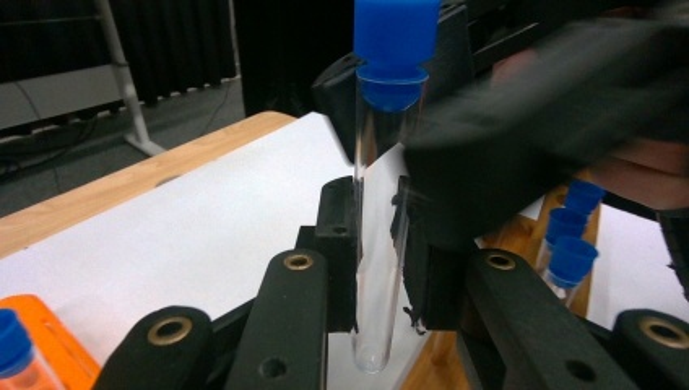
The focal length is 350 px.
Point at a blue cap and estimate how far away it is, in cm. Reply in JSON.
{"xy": [576, 254], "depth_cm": 15.0}
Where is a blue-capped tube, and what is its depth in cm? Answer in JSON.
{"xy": [395, 23], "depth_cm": 5.4}
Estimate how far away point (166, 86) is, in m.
2.15
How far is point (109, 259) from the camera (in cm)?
29.5
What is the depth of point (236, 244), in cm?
31.9
